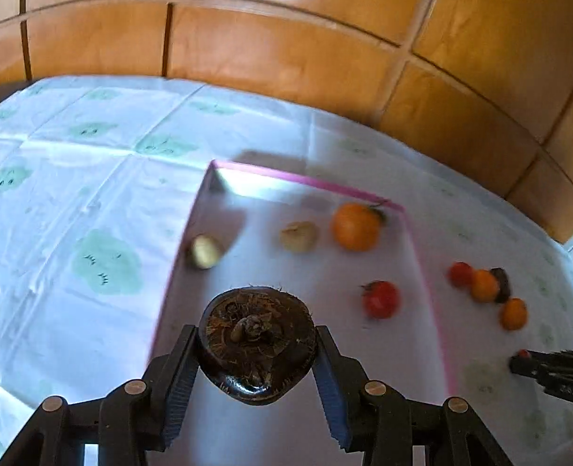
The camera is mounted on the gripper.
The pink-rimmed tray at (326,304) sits 20.4 cm from the camera.
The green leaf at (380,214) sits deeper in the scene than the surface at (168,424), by 18.0 cm.
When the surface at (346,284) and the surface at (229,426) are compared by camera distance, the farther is the surface at (346,284).
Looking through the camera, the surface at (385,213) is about 27.2 cm away.
